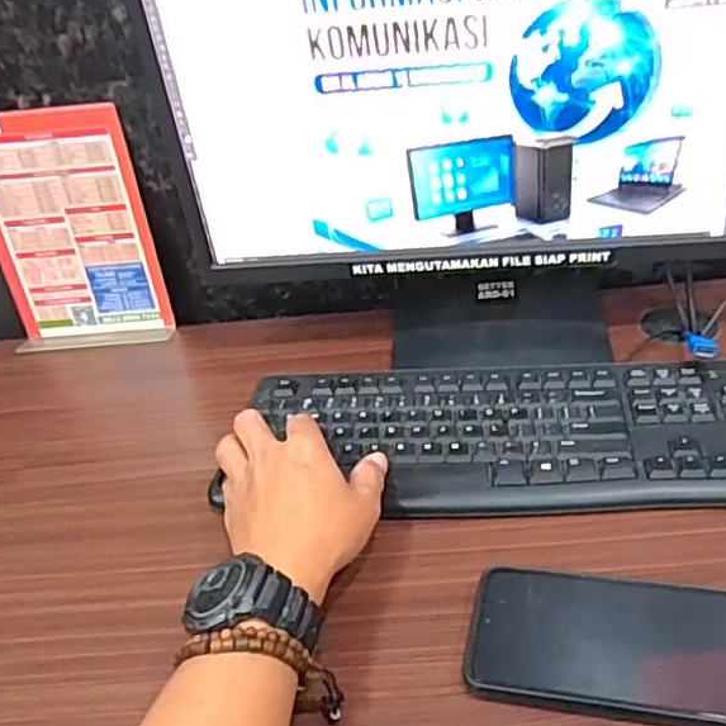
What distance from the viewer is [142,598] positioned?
17.30 inches

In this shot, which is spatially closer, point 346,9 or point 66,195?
point 346,9

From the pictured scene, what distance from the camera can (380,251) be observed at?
0.602 m

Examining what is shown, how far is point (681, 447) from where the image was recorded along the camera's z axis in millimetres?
456

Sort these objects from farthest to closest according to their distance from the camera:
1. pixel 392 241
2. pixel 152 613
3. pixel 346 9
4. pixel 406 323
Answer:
pixel 406 323 → pixel 392 241 → pixel 346 9 → pixel 152 613

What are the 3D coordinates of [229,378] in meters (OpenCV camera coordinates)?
(-0.115, 0.016, 0.652)

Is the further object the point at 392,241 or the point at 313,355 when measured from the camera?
the point at 313,355

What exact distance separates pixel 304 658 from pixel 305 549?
0.055 metres

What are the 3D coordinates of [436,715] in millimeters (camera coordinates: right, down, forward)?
(38, 179, 346)

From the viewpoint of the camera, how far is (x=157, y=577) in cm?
45.4

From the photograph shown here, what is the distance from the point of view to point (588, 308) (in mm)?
654

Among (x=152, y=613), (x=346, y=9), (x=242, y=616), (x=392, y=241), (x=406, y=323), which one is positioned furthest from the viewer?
(x=406, y=323)

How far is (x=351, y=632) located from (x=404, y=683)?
0.045 m

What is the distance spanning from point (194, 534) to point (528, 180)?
36.1 centimetres

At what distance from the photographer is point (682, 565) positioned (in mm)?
390

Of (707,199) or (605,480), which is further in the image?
(707,199)

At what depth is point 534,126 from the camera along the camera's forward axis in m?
0.535

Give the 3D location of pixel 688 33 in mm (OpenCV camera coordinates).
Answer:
(229, -228, 489)

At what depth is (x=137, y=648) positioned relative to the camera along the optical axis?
0.412m

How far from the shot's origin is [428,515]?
455 mm

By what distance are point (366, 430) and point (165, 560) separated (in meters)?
0.162

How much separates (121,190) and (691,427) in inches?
21.31

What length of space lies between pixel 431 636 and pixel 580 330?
33.3cm
